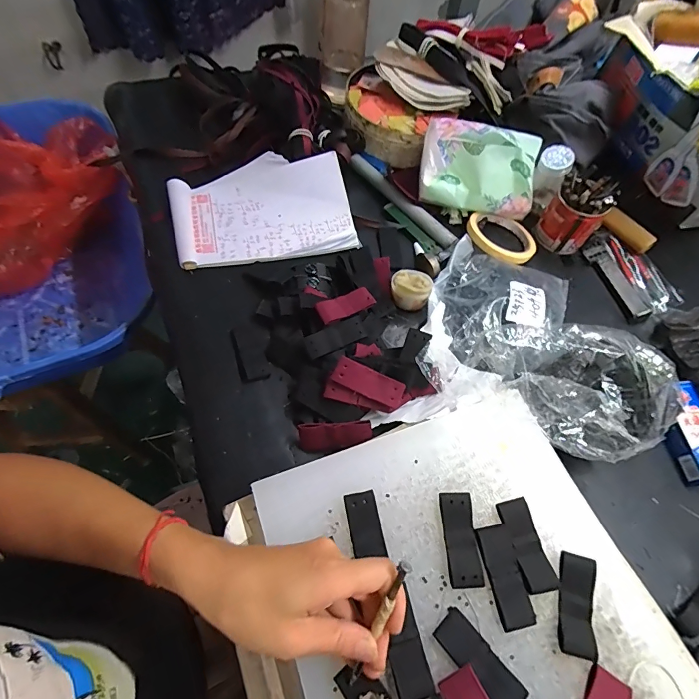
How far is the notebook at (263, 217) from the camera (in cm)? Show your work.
Edges: (172, 222), (346, 193)
True size ≈ 22.4 cm
Size in the image = sqrt((346 - 172)^2 + (222 - 193)^2) = 176 px
Focal length ≈ 400 px
Distance from the camera = focal length * true size / size in the image = 400 * 22.4 / 176 = 50.9 cm
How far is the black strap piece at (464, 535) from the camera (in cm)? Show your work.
Edges: (454, 492), (468, 588)
True size ≈ 7.6 cm
Size in the image = sqrt((468 - 454)^2 + (588 - 492)^2) = 97 px
Distance from the camera = focal length * true size / size in the image = 400 * 7.6 / 97 = 31.3 cm
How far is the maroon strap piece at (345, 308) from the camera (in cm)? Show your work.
Edges: (318, 314), (373, 295)
True size ≈ 6.2 cm
Size in the image = sqrt((373 - 318)^2 + (314 - 295)^2) = 58 px
Distance from the camera = focal length * true size / size in the image = 400 * 6.2 / 58 = 42.8 cm
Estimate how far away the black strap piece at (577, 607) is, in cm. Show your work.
Edges: (576, 555), (578, 657)
True size ≈ 7.6 cm
Size in the image = sqrt((578 - 576)^2 + (657 - 555)^2) = 102 px
Distance from the camera = focal length * true size / size in the image = 400 * 7.6 / 102 = 29.8 cm
